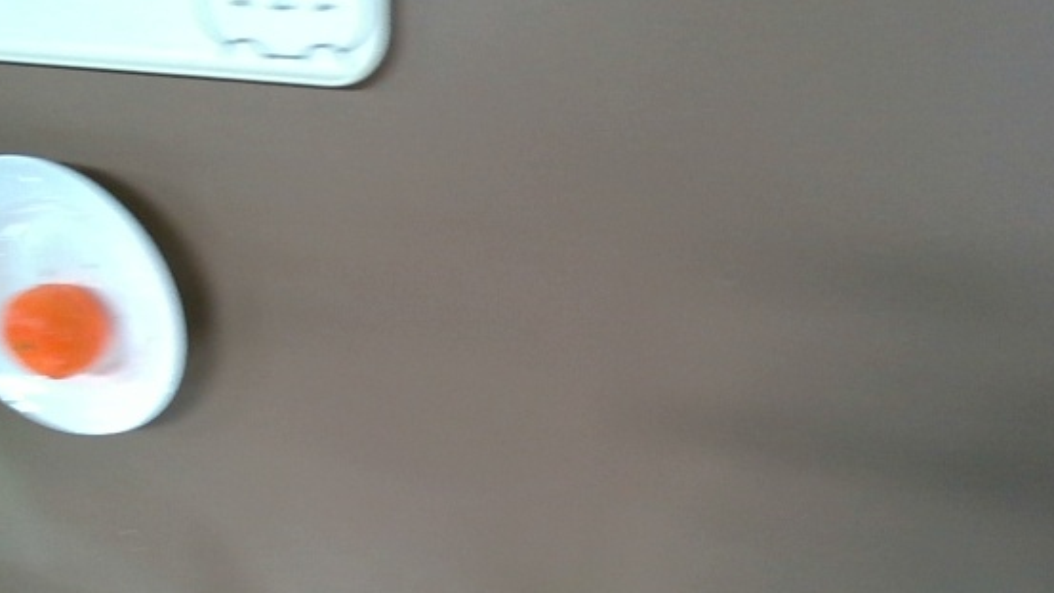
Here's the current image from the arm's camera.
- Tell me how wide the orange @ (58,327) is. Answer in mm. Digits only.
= 74
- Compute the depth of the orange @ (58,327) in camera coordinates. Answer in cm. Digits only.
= 54.6
